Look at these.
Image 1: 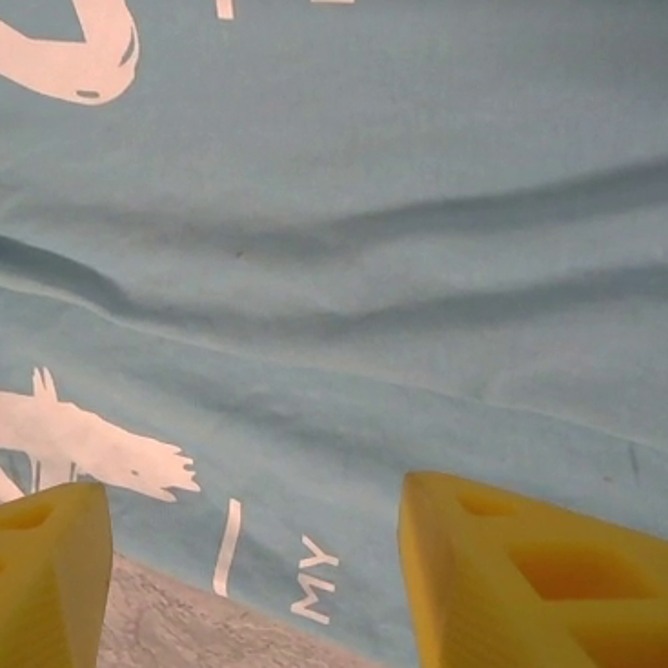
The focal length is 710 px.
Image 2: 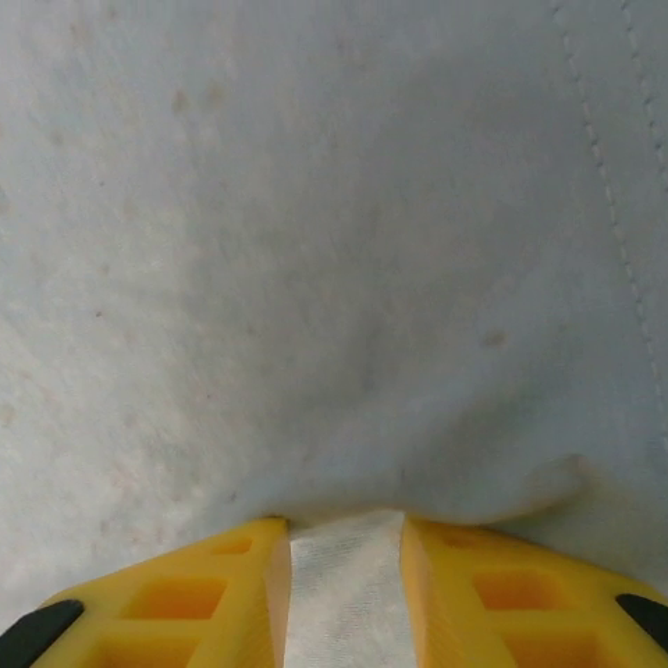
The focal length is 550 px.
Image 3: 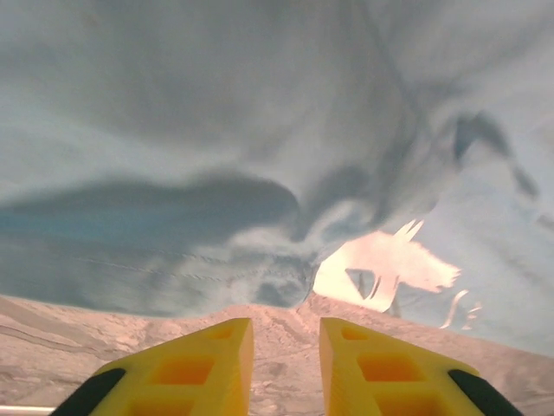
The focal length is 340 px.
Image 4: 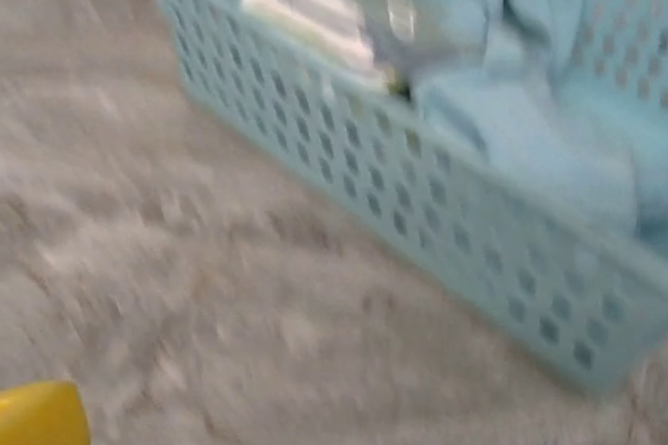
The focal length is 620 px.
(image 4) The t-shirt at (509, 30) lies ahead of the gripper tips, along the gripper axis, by 29.3 cm.
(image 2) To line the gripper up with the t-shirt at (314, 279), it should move 0.5 cm left and 4.4 cm up.
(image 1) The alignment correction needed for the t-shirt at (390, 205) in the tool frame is 3.8 cm right and 0.0 cm up.
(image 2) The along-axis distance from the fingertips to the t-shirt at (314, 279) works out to 1.0 cm.
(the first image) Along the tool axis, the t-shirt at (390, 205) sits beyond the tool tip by 10.6 cm.
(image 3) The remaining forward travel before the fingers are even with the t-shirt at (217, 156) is 5.1 cm.
